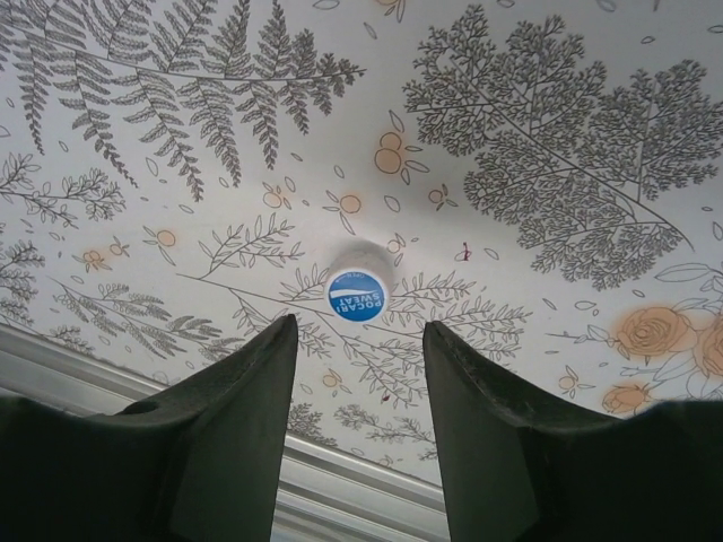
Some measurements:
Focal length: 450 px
How far is it, along the gripper's heading, from the fingertips to the blue cap @ (357,294)? Use meters. A rough figure will do. Number only.
Answer:
0.03
